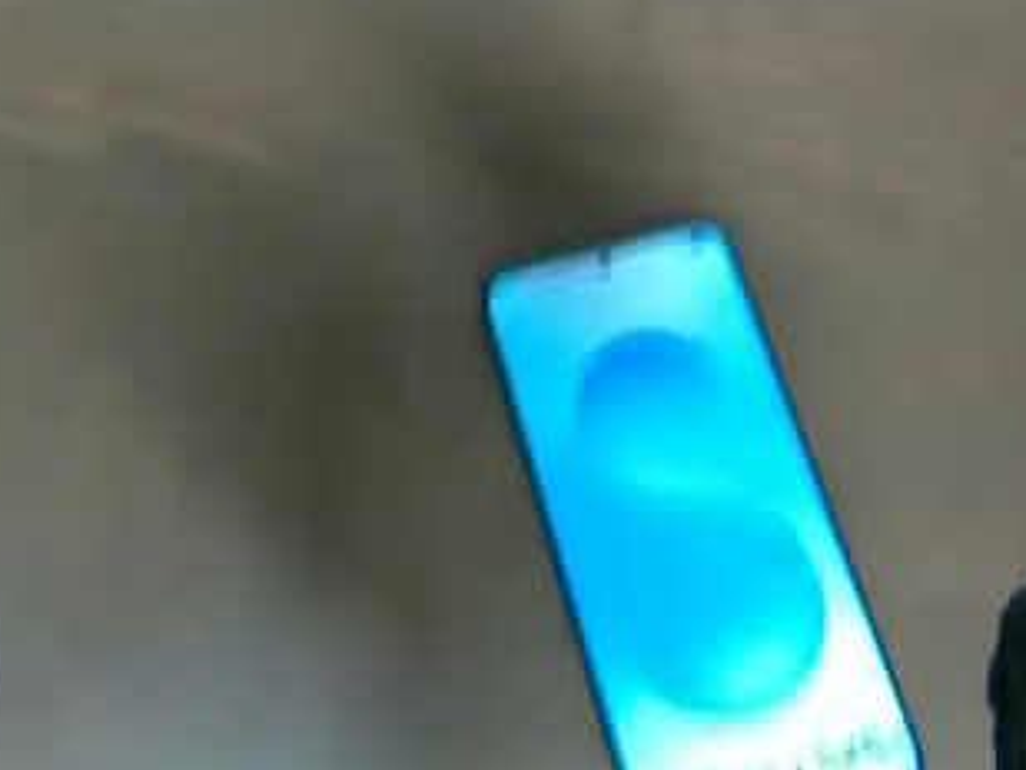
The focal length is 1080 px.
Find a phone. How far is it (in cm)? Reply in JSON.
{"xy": [732, 652], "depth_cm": 27.1}
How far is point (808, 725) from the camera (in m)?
0.266
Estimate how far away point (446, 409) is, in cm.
29.8
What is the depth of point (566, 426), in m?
0.290
